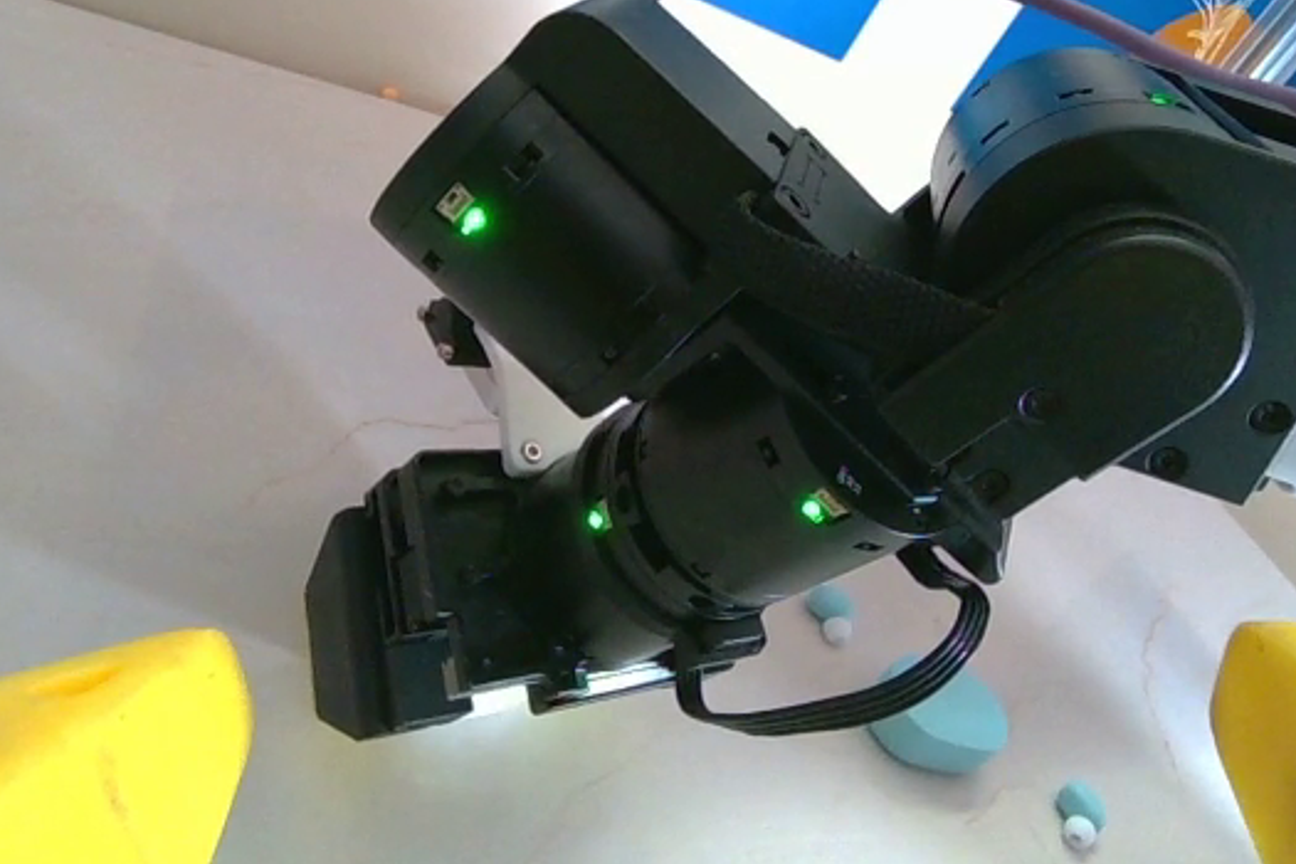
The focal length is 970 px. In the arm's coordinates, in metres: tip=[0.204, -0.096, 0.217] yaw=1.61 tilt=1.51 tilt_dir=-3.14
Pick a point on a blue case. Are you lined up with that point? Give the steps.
Blue case: at (946, 724)
Going straight down, the gripper lands: below the image
Offset right in the image ≈ 0.205 m
Offset up in the image ≈ 0.191 m
Image right, in the arm's axes = (cos(yaw), sin(yaw)) = (cos(1.61), sin(1.61)) = (-0.039, 0.999)
Image up, in the arm's axes = (-sin(yaw), cos(yaw)) = (-0.999, -0.039)
Move = offset right × image right + offset up × image up = 0.205 × (-0.039, 0.999) + 0.191 × (-0.999, -0.039) = (-0.199, 0.197) m
Target = tip + move = (0.204, -0.096) + (-0.199, 0.197) = (0.005, 0.101) m
Distance to move = √((-0.199)² + 0.197²) = 0.280 m
Lined up (within 0.02 m)? 0.280 ≥ 0.02, so no
